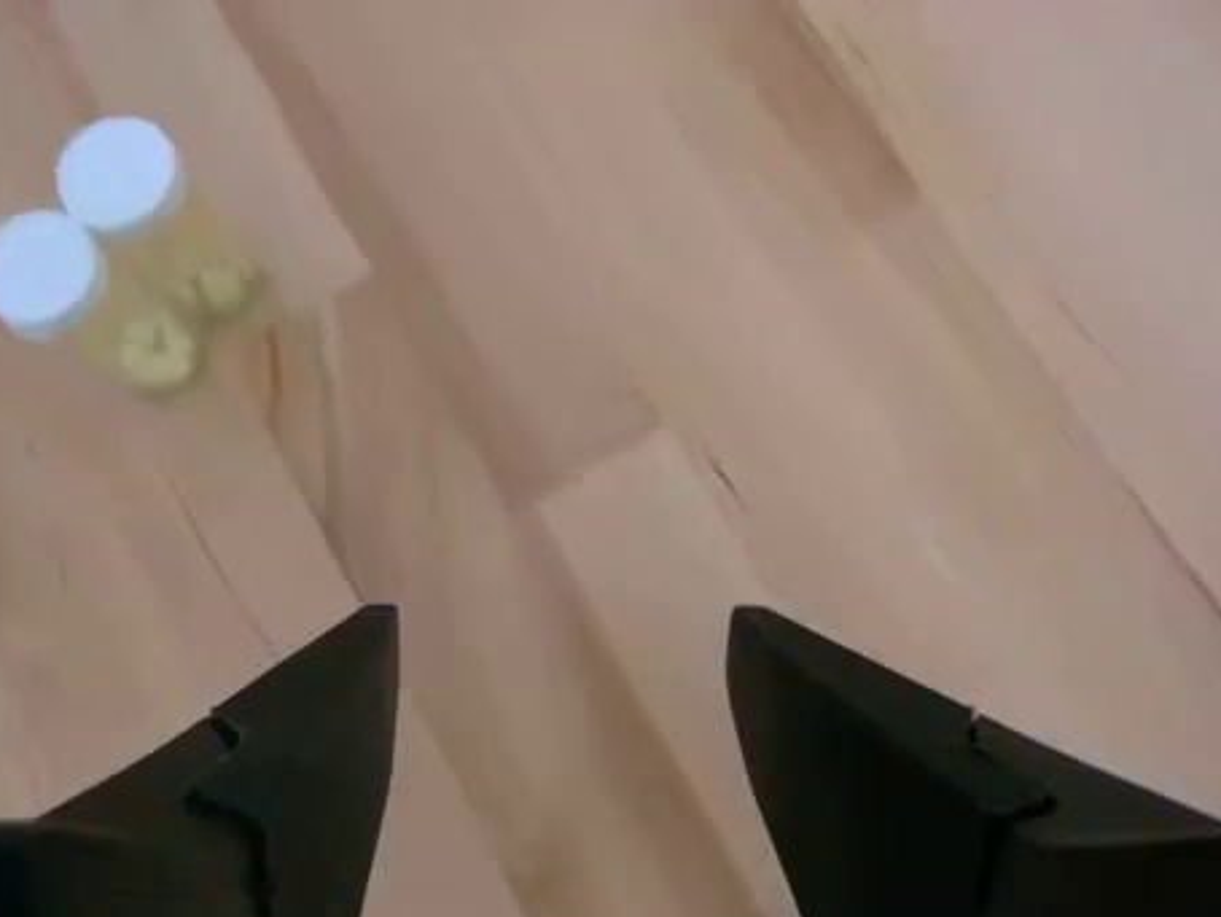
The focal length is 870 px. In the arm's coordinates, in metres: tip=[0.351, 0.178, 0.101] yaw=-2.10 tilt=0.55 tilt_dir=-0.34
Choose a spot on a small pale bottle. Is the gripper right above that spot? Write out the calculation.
Small pale bottle: pixel (52, 291)
Going straight down, the gripper lands at: (583, 641)
Error right in the image ≈ -0.111 m
Error up in the image ≈ 0.072 m
Image right, in the arm's axes = (cos(yaw), sin(yaw)) = (cos(-2.10), sin(-2.10)) = (-0.505, -0.863)
Image up, in the arm's axes = (-sin(yaw), cos(yaw)) = (0.863, -0.505)
Move = error right × image right + error up × image up = -0.111 × (-0.505, -0.863) + 0.072 × (0.863, -0.505) = (0.118, 0.059) m
Goal = tip + move = (0.351, 0.178) + (0.118, 0.059) = (0.469, 0.237) m
Distance to move = √(0.118² + 0.059²) = 0.132 m
Lined up (within 0.02 m)? 0.132 ≥ 0.02, so no
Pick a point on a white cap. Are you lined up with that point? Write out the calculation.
White cap: pixel (116, 170)
Going straight down, the gripper lands at: (583, 641)
Error right in the image ≈ -0.098 m
Error up in the image ≈ 0.099 m
Image right, in the arm's axes = (cos(yaw), sin(yaw)) = (cos(-2.10), sin(-2.10)) = (-0.505, -0.863)
Image up, in the arm's axes = (-sin(yaw), cos(yaw)) = (0.863, -0.505)
Move = error right × image right + error up × image up = -0.098 × (-0.505, -0.863) + 0.099 × (0.863, -0.505) = (0.135, 0.035) m
Goal = tip + move = (0.351, 0.178) + (0.135, 0.035) = (0.486, 0.213) m
Distance to move = √(0.135² + 0.035²) = 0.139 m
Lined up (within 0.02 m)? 0.139 ≥ 0.02, so no
